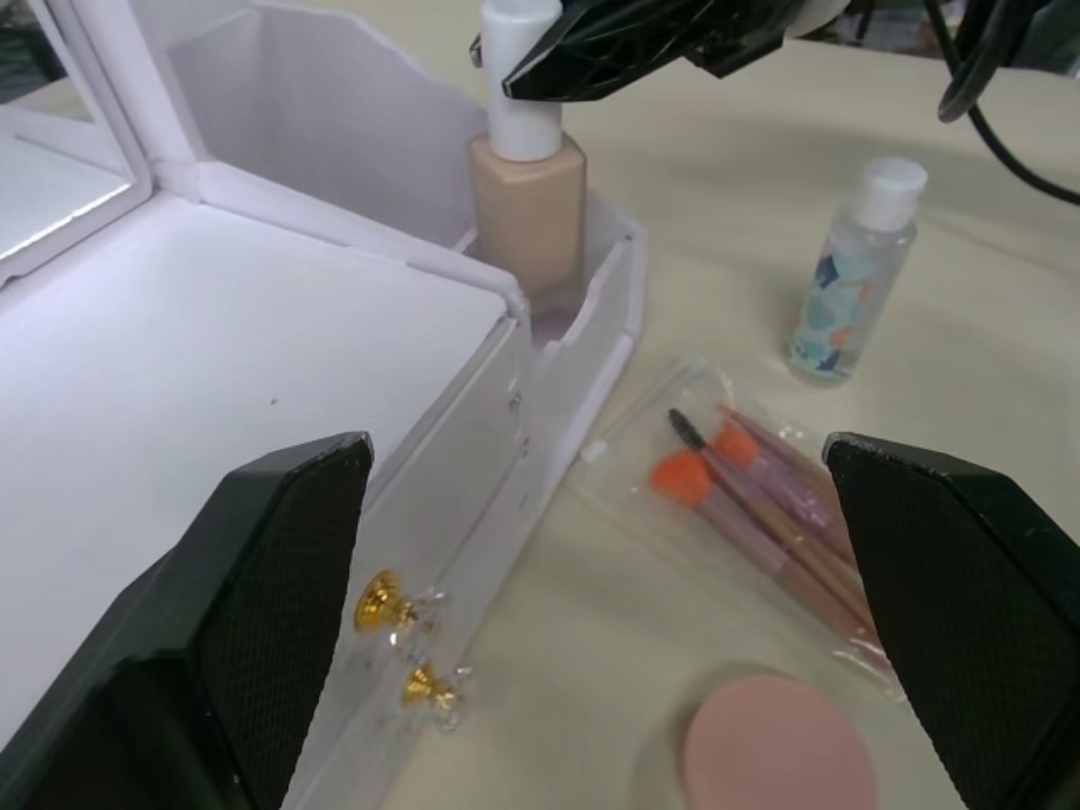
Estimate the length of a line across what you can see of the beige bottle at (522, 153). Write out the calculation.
Real size ≈ 3.9 cm
Edge pixels: (469, 153), (583, 153)
Size in the image = 583 - 469 = 114 px
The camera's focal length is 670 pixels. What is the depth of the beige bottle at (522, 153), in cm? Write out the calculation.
Distance = focal length * real size / size in the image = 670 * 3.9 / 114 = 22.9 cm
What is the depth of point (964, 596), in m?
0.069
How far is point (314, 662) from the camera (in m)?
0.077
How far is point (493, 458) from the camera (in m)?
0.183
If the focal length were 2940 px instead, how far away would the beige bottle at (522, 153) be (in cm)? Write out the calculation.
Distance = focal length * real size / size in the image = 2940 * 3.9 / 114 = 100.6 cm
